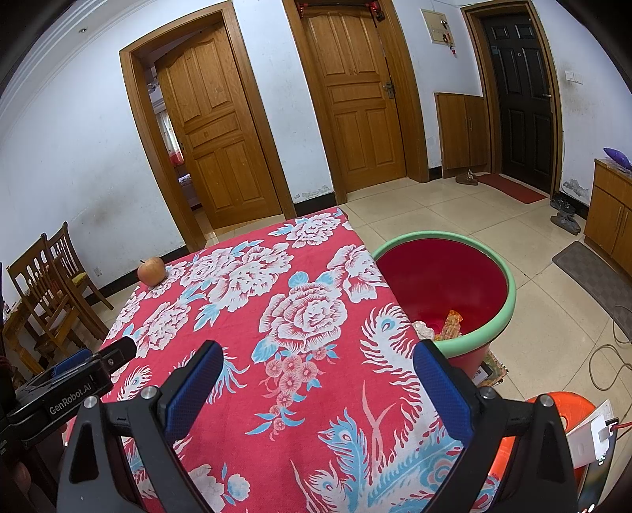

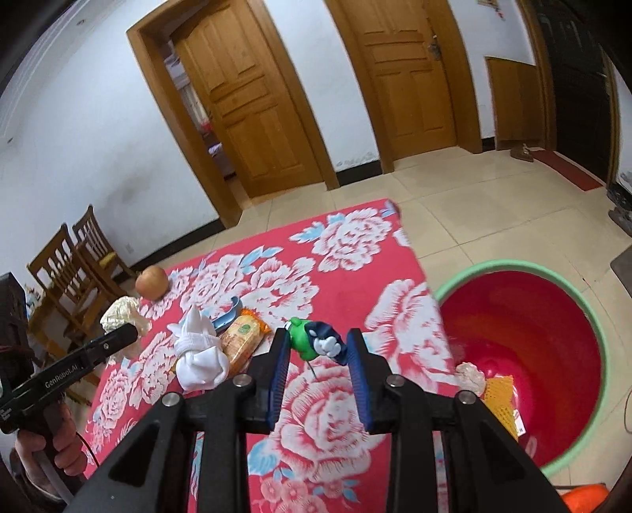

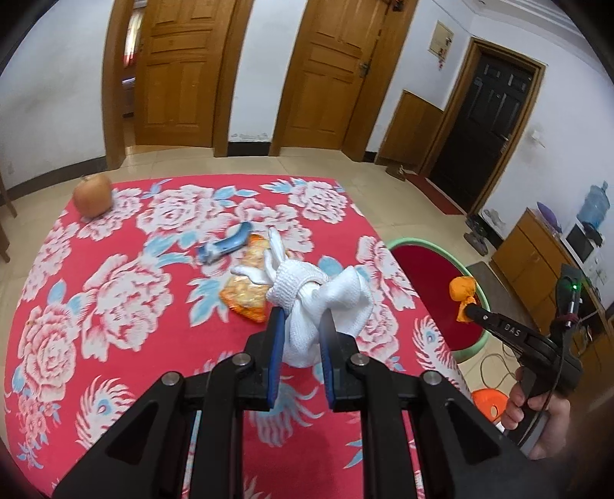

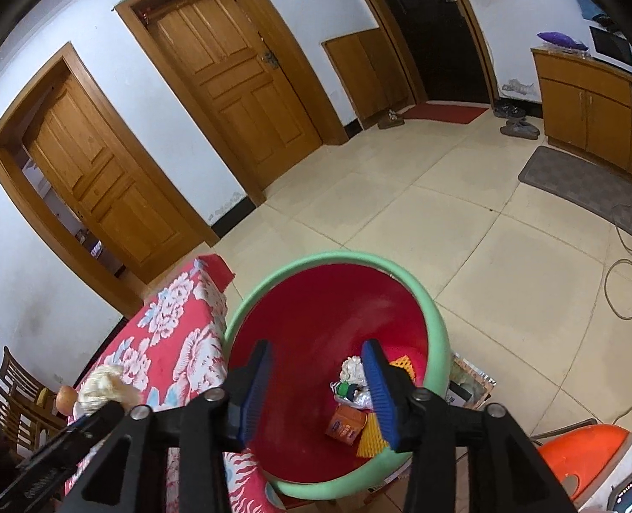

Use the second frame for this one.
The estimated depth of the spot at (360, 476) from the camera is 13 centimetres.
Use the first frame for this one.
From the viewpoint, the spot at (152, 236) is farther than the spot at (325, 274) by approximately 137 centimetres.
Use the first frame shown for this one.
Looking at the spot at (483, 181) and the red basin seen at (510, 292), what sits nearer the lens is the red basin seen at (510, 292).
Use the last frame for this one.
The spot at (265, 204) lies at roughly 188 centimetres from the camera.
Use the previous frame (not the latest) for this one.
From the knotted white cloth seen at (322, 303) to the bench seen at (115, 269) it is 25 centimetres.
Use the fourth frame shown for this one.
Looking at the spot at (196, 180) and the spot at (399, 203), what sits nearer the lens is the spot at (399, 203).
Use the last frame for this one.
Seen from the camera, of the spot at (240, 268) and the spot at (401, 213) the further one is the spot at (240, 268).
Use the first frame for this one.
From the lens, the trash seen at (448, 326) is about 44 centimetres away.
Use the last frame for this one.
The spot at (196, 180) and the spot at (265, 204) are 54 centimetres apart.
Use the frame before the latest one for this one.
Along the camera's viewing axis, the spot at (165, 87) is 128 centimetres out.
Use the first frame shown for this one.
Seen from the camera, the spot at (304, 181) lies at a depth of 184 centimetres.
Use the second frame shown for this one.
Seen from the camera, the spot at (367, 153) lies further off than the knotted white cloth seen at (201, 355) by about 142 centimetres.
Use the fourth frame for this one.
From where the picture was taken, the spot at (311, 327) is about 36 centimetres away.
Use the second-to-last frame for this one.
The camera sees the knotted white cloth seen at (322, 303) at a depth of 11 centimetres.
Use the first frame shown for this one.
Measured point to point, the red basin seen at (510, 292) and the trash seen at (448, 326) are 22 centimetres apart.
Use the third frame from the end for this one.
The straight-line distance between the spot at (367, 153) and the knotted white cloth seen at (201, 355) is 178 centimetres.
